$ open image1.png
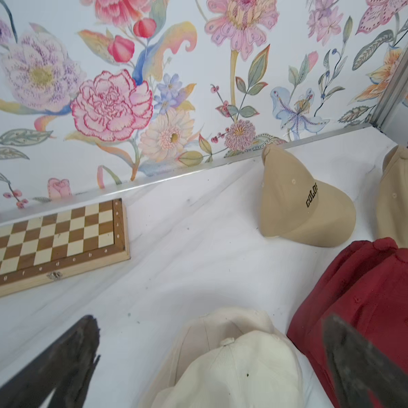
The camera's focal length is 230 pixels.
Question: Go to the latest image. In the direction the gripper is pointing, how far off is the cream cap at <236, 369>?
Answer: 58mm.

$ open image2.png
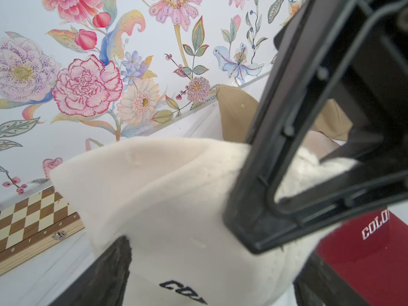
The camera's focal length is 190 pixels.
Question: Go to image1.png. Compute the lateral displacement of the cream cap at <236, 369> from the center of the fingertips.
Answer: 22mm right.

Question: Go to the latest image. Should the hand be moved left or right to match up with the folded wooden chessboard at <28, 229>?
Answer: Left.

